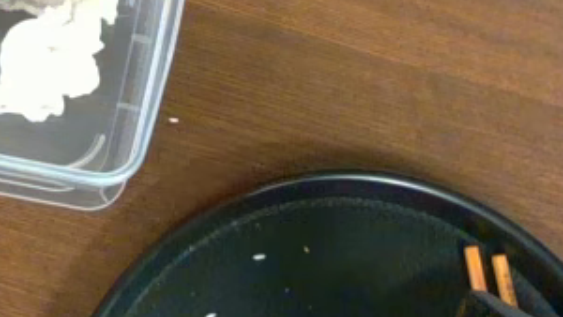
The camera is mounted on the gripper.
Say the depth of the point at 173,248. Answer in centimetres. The point at 173,248 sits about 35.9 cm away.
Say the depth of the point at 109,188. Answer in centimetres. The point at 109,188 sits about 36.5 cm away.
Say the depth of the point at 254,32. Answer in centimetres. The point at 254,32 sits about 42.0 cm away.
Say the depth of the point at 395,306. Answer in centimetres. The point at 395,306 sits about 40.2 cm away.
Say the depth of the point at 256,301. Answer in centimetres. The point at 256,301 sits about 37.5 cm away.
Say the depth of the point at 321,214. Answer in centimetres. The point at 321,214 sits about 39.8 cm away.
